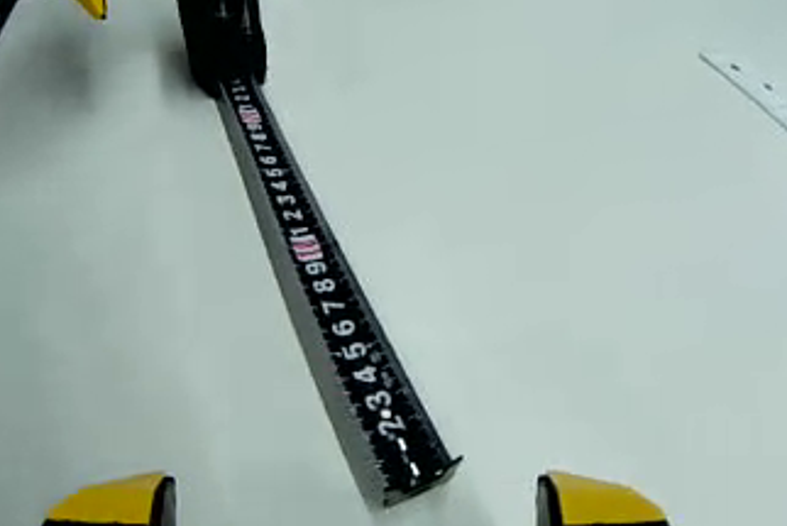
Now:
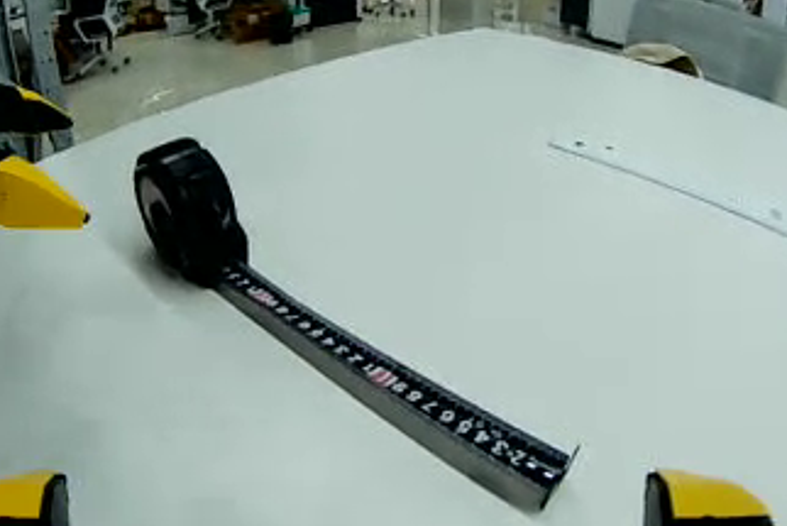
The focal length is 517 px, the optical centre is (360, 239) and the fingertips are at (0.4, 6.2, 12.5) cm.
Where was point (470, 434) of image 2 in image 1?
[354, 364]
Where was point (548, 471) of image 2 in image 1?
[417, 465]
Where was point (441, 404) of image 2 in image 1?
[347, 309]
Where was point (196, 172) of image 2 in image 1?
out of view
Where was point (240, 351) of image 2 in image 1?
[200, 170]
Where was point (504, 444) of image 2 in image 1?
[387, 397]
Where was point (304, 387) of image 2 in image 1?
[229, 230]
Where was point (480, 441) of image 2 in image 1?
[360, 380]
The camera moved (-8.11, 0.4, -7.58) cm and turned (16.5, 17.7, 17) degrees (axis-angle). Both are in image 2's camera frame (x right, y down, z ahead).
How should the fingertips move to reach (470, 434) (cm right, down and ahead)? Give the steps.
Match in image 1: (354, 364)
Lens distortion: small
With the camera's turn undone = (354, 364) rotated by (-16.5, -17.7, -17) degrees = (248, 569)
Disparity in x = 248 − 470 = -222 px
Pixels from centre = 248 − 360 = -112 px
Depth = (focal length × move right − pixels from centre × move ahead) / disparity = (517 × (-8.11) − (-112) × (-7.58)) / (-222) = (-4192.87 − 848.96) / (-222) = -5041.83 / (-222) = 22.7 cm
Right of the camera ≈ 5.2 cm
Down from the camera ≈ 9.2 cm
Offset = (right, down, depth) − fingertips = (5.2, 9.2, 22.7) − (0.4, 6.2, 12.5) = (4.8, 3.0, 10.2) cm
Between the fingers? no
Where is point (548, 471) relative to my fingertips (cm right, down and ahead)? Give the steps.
Match in image 1: (417, 465)
Lens distortion: too large to triangulate
Depth by eye ≈ 19.6 cm
Right of the camera ≈ 8.1 cm
Down from the camera ≈ 10.0 cm
Offset = (right, down, depth) − fingertips = (8.1, 10.0, 19.6) − (0.4, 6.2, 12.5) = (7.7, 3.8, 7.1) cm
Between the fingers? no
